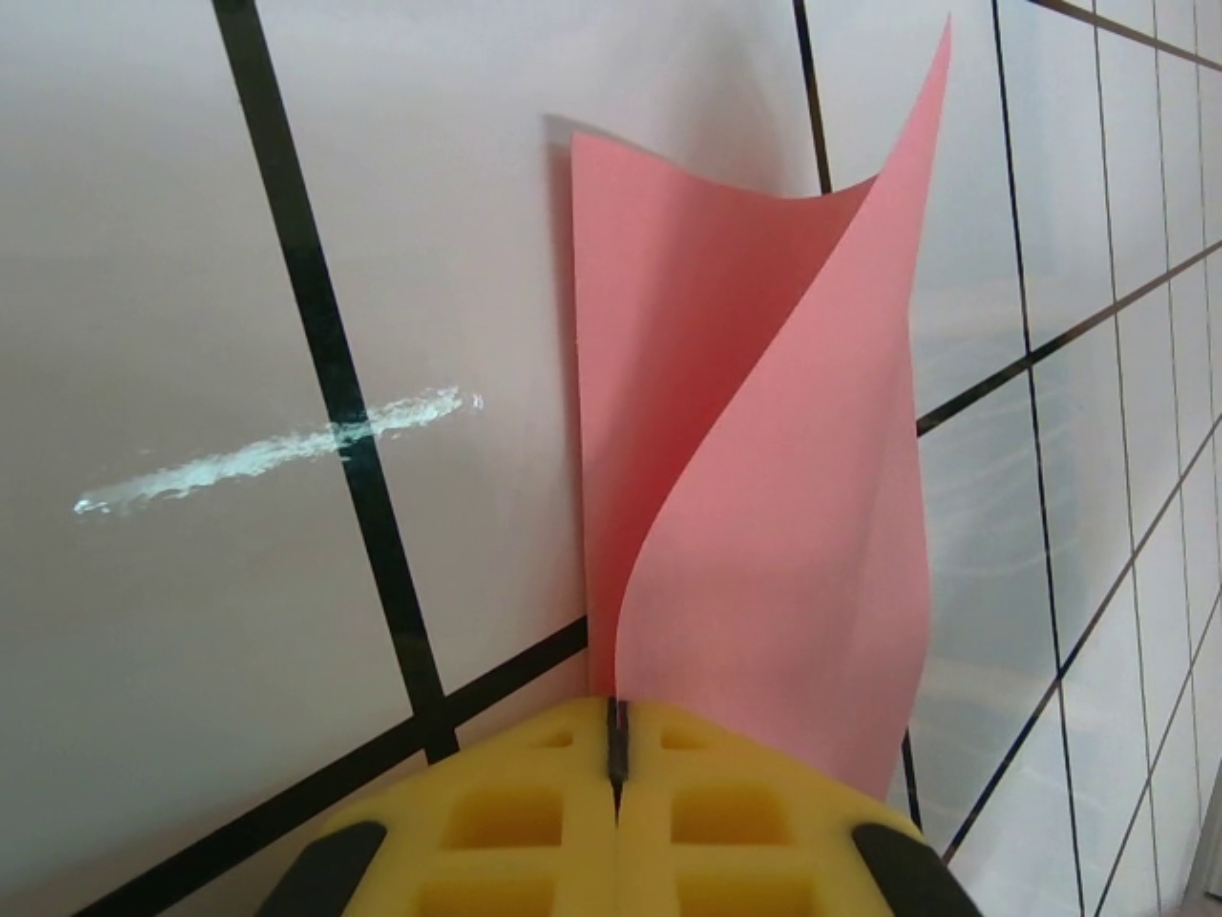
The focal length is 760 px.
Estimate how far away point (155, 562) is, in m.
0.063
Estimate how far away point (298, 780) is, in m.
0.072
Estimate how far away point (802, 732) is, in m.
0.128
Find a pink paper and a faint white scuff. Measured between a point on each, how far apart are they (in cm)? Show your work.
Pink paper: pixel (757, 572), depth: about 11.6 cm
Faint white scuff: pixel (176, 482), depth: about 6.4 cm
Difference in the image plane: about 6.2 cm
Depth difference = 11.6 - 6.4 = 5.2 cm
Total distance = sqrt(difference in the image plane^2 + depth difference^2) = sqrt(6.2^2 + 5.2^2) = 8.1 cm
